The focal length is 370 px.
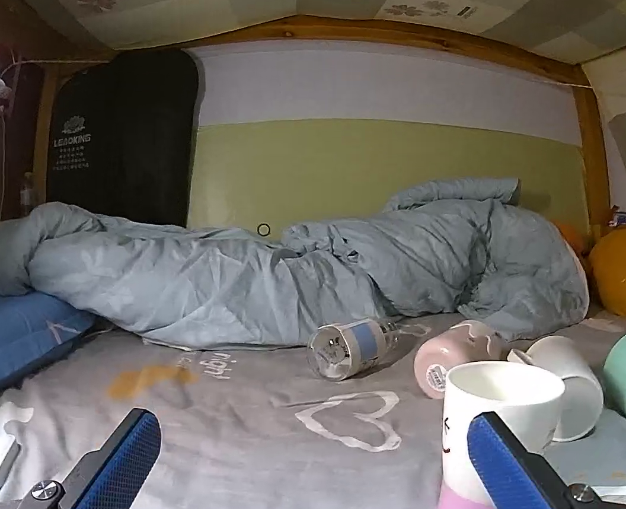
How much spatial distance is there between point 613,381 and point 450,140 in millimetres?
989

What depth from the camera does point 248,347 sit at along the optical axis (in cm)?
60.0

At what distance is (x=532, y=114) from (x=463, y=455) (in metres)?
1.39

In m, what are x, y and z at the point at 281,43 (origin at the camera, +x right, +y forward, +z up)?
(-0.101, 1.061, 0.703)

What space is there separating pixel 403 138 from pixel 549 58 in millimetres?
762

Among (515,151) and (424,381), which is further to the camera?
(515,151)

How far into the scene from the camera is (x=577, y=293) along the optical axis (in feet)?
2.40

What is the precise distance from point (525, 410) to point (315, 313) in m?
0.51

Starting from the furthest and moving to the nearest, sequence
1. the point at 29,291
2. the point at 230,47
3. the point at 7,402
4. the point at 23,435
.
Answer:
the point at 230,47, the point at 29,291, the point at 7,402, the point at 23,435

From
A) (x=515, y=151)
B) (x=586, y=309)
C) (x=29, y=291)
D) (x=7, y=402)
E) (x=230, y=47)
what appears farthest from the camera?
(x=515, y=151)

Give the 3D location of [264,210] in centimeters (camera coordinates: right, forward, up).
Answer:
(-14.4, 108.8, 13.4)

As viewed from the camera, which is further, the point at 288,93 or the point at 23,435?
the point at 288,93

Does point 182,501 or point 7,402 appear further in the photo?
point 7,402

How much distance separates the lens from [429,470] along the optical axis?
0.25 m

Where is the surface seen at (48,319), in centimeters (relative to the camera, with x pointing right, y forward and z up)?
(-46.9, 51.7, -9.7)

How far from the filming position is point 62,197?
947 mm

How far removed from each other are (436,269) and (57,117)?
1226 millimetres

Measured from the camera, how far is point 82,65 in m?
0.94

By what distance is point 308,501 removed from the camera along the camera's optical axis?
21.6cm

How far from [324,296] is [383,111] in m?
0.72

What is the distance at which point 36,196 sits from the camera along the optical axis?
3.131 ft

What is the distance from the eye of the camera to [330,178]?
1.10 metres

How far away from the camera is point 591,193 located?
1138 millimetres
